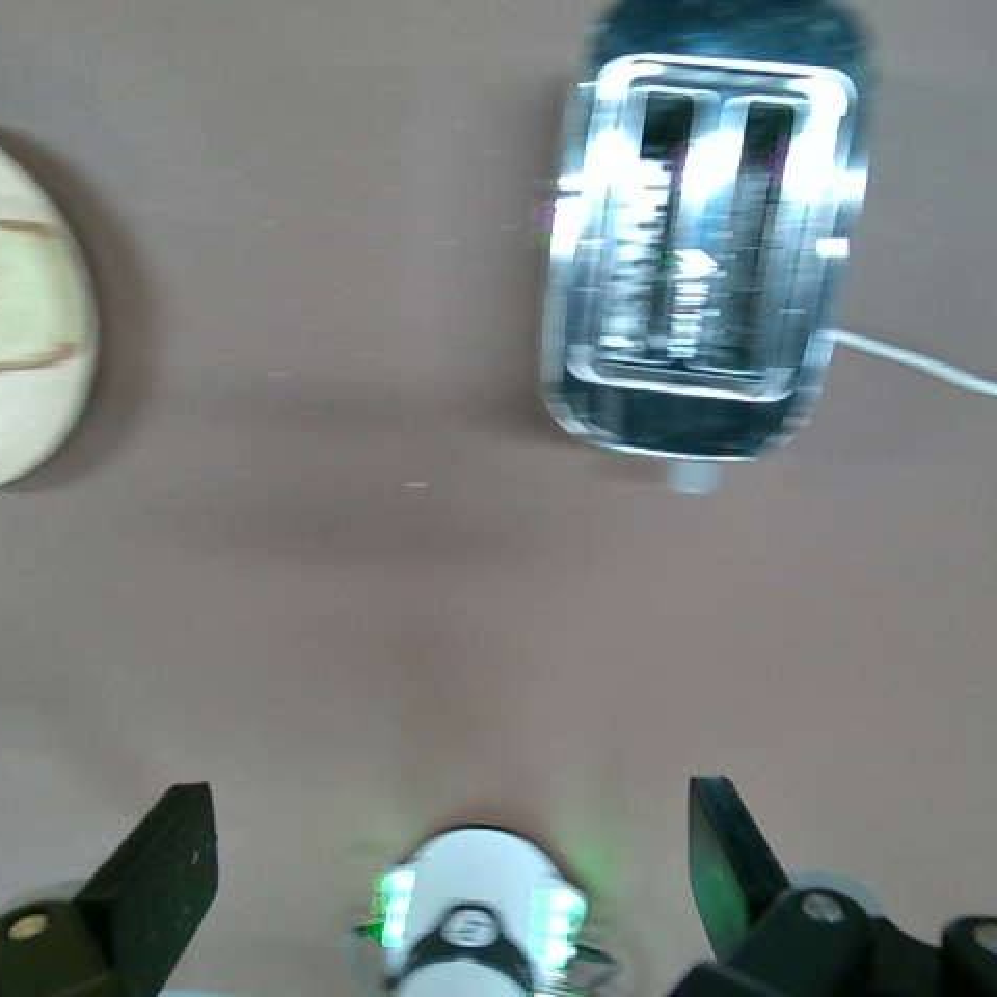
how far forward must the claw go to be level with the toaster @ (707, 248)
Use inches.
Something like 12.1 inches.
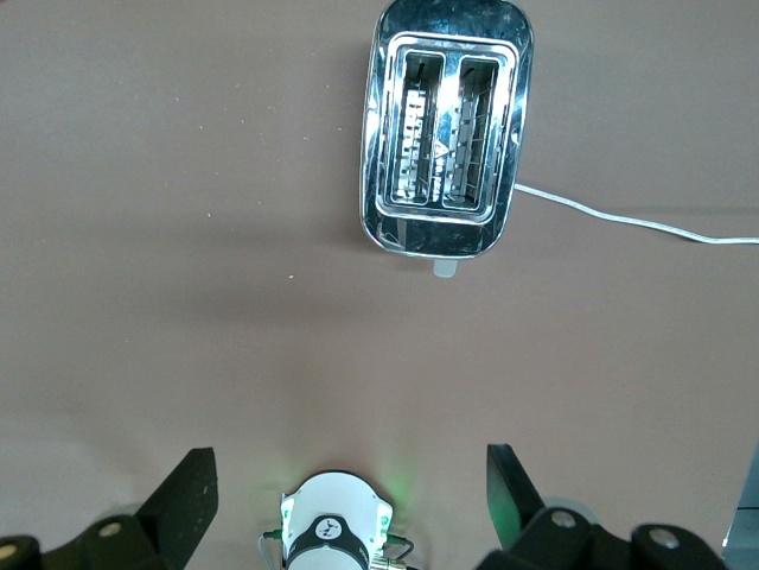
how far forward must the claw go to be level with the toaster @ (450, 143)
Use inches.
Something like 12.6 inches.
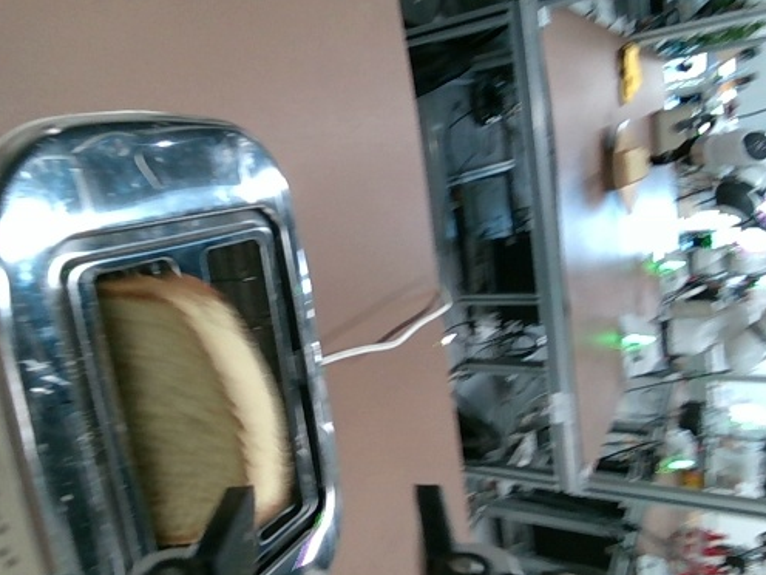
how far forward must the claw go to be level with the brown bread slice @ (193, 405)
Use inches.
Something like 2.1 inches.
